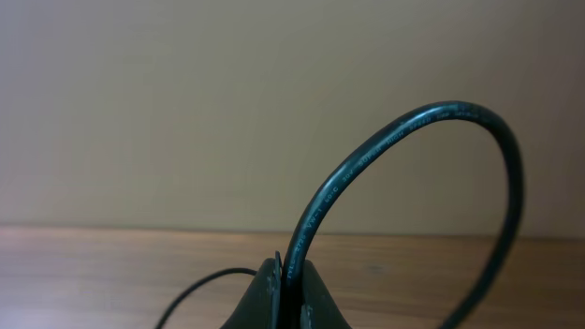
Depth of the spot at (533, 197) from the viewer? Give it in inches.
=> 17.3
Tell me the distance from the viewpoint to the spot at (410, 241). Give it in inches.
=> 18.8
Estimate how far the spot at (227, 227) lies from the spot at (533, 197) in the physical scene. Give it in inches.
=> 18.2
Which would the camera see as farther away: the spot at (244, 130) or the spot at (186, 201)?
=> spot at (186, 201)
What's the depth to the spot at (227, 227)? Give it in inches.
=> 19.4
What's the distance to the spot at (584, 61) from the camera position? Give it in inches.
=> 13.0
Let me know the depth of the spot at (494, 96). Give it in inches.
=> 14.0
Taking depth into account, what's the distance between the spot at (494, 96) and the spot at (584, 61)? Give it in inches.
=> 3.5
